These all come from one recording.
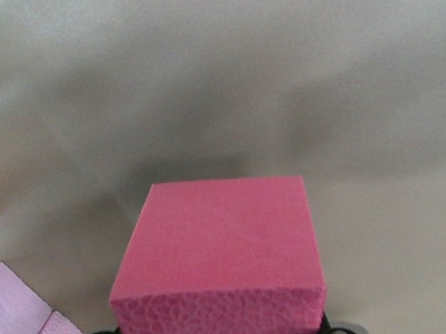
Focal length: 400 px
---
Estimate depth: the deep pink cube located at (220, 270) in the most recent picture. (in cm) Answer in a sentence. From the lens, the deep pink cube located at (220, 270) in the most recent picture is about 11.4cm away.
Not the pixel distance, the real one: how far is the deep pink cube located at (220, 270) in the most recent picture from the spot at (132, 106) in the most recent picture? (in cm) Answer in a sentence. Taking depth into account, the deep pink cube located at (220, 270) in the most recent picture and the spot at (132, 106) in the most recent picture are 14.7cm apart.
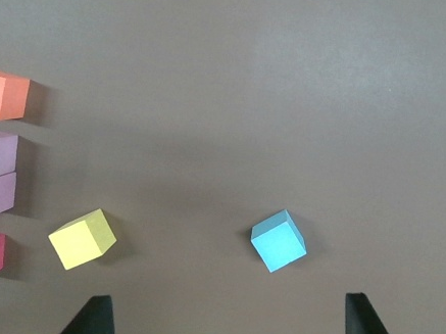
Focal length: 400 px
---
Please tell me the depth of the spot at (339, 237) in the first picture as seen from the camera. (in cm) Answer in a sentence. Along the camera's viewing axis, the spot at (339, 237) in the first picture is 26.4cm out.
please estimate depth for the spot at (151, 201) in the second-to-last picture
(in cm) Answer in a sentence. The spot at (151, 201) in the second-to-last picture sits 14.8cm from the camera.
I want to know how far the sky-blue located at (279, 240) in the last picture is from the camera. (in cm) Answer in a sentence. The distance from the camera to the sky-blue located at (279, 240) in the last picture comes out to 57.4cm.
